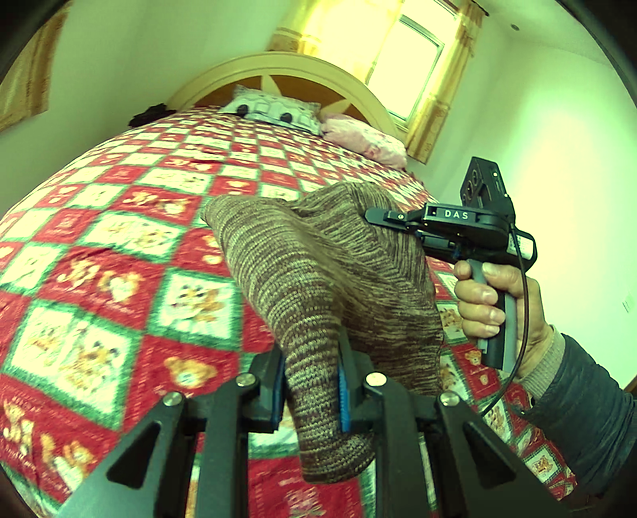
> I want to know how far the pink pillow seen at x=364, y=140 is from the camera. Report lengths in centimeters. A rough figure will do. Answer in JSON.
{"result_cm": 131}
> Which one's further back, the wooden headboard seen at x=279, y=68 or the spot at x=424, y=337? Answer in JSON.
{"result": "wooden headboard seen at x=279, y=68"}
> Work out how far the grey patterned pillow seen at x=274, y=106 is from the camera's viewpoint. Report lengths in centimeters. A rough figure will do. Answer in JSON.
{"result_cm": 120}
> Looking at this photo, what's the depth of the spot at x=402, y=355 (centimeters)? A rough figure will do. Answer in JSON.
{"result_cm": 15}
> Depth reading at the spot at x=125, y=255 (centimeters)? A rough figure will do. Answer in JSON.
{"result_cm": 23}
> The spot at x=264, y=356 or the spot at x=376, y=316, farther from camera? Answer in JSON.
{"result": "spot at x=376, y=316"}
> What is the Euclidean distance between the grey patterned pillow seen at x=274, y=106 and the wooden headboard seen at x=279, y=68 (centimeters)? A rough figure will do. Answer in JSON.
{"result_cm": 40}
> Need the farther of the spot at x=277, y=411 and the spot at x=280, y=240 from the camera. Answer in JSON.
{"result": "spot at x=280, y=240"}
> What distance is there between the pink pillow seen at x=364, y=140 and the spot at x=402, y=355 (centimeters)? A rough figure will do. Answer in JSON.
{"result_cm": 147}
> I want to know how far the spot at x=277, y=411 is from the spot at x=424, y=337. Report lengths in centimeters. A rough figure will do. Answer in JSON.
{"result_cm": 14}
